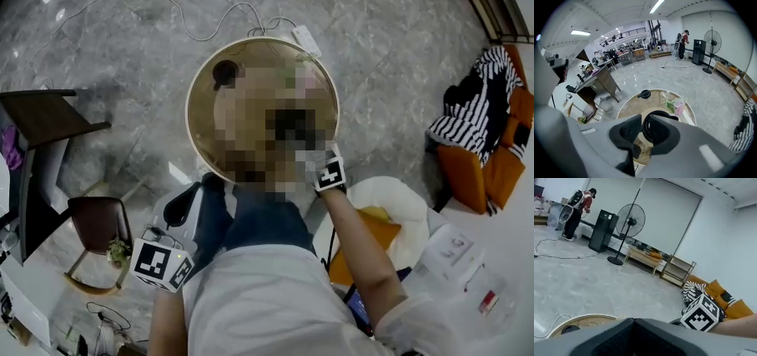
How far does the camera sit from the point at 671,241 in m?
3.459

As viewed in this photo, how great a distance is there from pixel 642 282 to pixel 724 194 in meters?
3.343

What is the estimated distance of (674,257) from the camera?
3370 mm

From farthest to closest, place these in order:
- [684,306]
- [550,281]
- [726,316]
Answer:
[684,306], [726,316], [550,281]

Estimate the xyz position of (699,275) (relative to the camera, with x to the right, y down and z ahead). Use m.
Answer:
(1.595, 0.265, 3.399)

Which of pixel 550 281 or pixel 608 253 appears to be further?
pixel 608 253

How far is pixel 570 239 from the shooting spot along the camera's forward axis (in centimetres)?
279.1

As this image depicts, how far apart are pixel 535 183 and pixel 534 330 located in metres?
5.881

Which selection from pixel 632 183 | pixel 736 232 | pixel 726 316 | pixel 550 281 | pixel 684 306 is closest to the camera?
pixel 550 281

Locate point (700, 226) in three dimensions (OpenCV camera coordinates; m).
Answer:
(1.559, -1.132, 3.116)

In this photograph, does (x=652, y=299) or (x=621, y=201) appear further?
(x=621, y=201)

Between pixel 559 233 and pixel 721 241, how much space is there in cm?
471.5

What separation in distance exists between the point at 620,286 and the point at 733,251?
108.42 inches

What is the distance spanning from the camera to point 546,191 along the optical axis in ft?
10.065

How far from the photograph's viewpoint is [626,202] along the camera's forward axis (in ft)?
10.759

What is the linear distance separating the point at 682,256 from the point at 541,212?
4.794 m

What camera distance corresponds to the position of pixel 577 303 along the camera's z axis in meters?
1.180

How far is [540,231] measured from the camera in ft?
7.538

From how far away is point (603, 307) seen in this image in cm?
133.6

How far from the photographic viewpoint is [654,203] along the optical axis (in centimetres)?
320.9

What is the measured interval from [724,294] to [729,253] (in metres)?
1.188

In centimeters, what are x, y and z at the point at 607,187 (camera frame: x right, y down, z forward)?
(-117.1, -255.6, 316.6)
